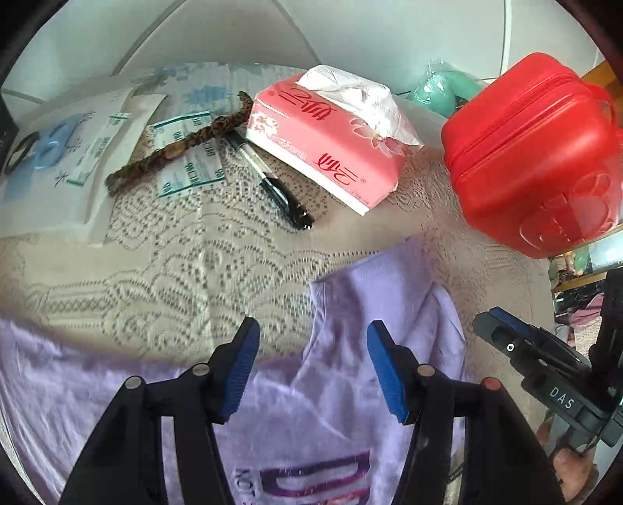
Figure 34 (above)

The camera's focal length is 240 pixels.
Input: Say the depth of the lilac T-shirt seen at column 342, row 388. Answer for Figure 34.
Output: 0.142m
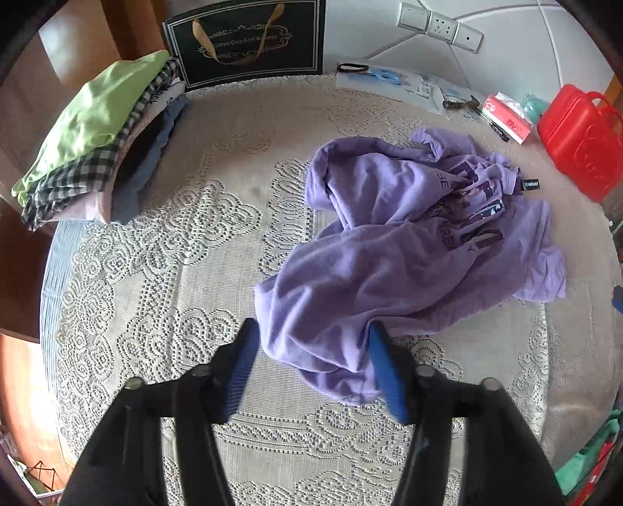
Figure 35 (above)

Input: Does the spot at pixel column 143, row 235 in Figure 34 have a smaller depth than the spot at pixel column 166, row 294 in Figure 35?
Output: yes
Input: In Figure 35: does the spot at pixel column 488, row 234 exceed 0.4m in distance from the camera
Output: no
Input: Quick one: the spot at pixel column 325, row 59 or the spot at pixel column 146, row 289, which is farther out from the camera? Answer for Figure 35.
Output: the spot at pixel column 325, row 59
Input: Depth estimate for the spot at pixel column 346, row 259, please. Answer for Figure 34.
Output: 0.165m
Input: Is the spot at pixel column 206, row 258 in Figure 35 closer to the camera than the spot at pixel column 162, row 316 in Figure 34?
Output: no
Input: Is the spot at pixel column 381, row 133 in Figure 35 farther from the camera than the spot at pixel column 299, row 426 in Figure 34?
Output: yes
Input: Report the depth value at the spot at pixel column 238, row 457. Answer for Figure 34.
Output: 0.108m
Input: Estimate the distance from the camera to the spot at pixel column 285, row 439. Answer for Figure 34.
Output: 0.121m
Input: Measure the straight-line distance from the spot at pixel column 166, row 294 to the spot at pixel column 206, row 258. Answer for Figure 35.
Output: 0.056m
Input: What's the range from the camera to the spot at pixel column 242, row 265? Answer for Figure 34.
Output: 0.141m
